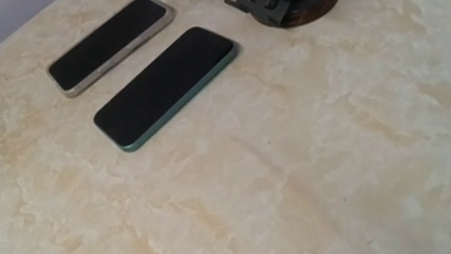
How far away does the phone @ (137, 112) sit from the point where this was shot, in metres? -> approx. 0.444 m
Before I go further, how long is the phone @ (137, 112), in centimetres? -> approx. 14.6 cm
